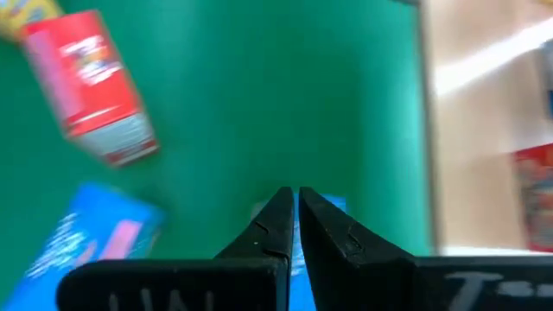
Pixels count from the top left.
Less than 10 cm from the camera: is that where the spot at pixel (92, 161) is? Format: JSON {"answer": false}
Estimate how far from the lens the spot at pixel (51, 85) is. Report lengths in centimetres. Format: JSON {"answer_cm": 15.7}
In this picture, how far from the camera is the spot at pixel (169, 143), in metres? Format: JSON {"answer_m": 0.286}
